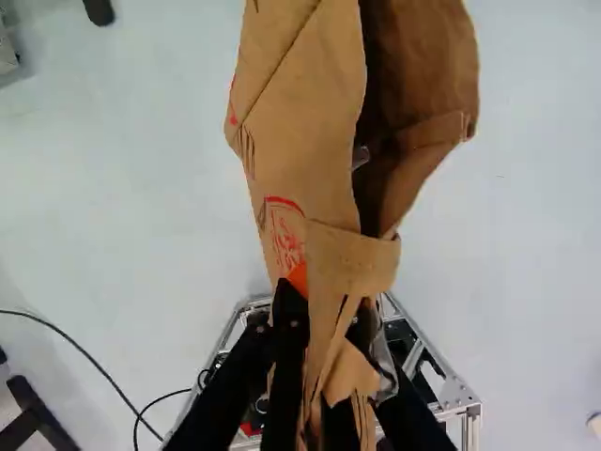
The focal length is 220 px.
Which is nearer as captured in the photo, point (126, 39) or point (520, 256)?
point (126, 39)

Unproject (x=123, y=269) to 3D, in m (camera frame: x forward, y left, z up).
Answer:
(0.857, 0.722, -0.130)

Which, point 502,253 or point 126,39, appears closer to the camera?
point 126,39

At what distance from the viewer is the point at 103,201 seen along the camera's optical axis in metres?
0.788

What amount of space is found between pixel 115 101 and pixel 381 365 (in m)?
1.018

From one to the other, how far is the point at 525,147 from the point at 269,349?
3.594 feet

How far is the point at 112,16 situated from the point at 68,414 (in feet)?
5.593

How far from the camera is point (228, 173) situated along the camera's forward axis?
778 millimetres

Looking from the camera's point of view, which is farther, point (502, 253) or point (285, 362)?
point (502, 253)

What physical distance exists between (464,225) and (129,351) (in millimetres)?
1476

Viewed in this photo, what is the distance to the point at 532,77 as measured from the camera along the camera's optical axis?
28.34 inches

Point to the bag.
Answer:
(300, 169)

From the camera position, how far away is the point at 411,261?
2.897 ft

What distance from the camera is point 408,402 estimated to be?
9.0cm

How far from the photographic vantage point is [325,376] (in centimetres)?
10.0

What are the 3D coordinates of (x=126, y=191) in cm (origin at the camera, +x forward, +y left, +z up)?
(78.2, 64.8, 15.7)

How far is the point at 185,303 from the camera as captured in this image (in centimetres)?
90.2

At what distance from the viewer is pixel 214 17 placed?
2.142 ft
